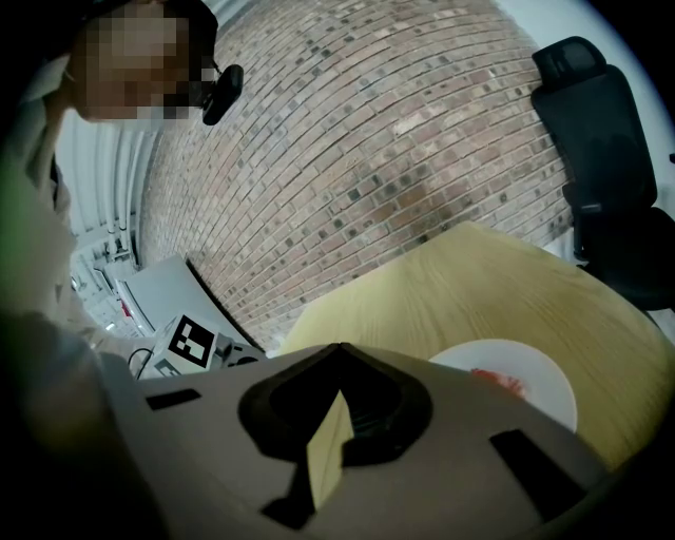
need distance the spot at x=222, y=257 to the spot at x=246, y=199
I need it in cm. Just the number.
47.9
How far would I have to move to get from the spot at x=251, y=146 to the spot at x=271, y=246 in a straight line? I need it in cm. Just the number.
50.7
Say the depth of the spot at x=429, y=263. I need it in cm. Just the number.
32.8
